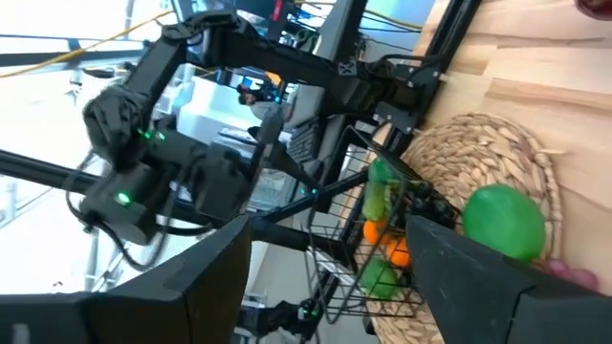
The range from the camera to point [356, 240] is 704 mm.
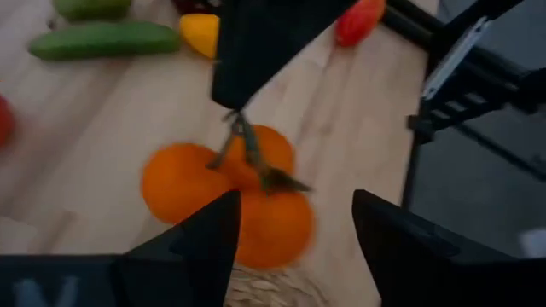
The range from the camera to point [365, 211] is 94 mm.
